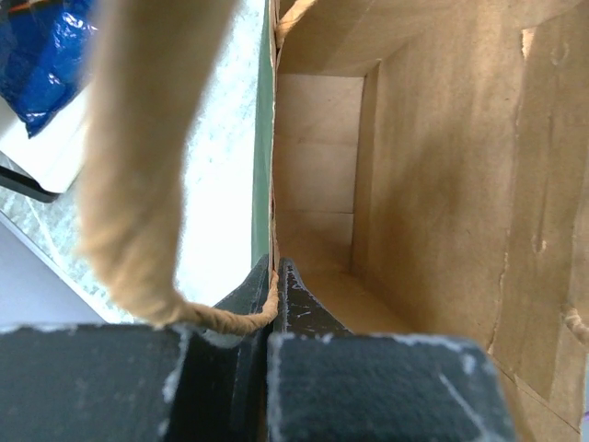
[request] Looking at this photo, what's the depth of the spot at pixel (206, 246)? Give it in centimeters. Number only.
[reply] 42.3
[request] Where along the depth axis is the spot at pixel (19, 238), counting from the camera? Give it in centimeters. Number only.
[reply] 45.2
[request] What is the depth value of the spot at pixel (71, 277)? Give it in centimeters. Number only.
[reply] 44.8
